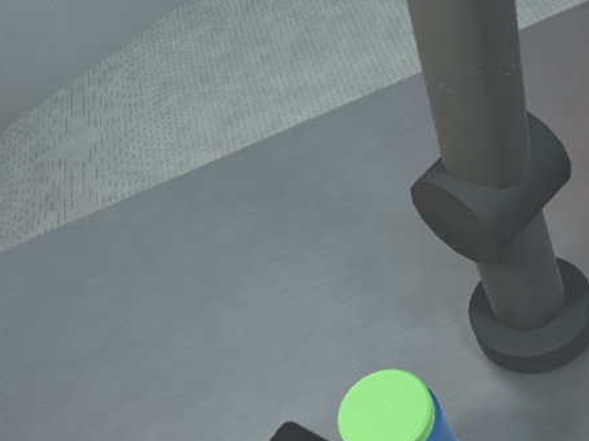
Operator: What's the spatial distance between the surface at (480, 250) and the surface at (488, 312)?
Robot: Approx. 14.0 centimetres
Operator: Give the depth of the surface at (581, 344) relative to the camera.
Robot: Approx. 74.2 centimetres
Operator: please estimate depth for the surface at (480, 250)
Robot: Approx. 65.2 centimetres
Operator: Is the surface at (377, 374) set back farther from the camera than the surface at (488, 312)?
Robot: No
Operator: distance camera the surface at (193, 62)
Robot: Approx. 268.3 centimetres
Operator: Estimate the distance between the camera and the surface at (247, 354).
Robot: Approx. 89.7 centimetres
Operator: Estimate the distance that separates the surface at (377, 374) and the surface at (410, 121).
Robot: Approx. 44.8 centimetres
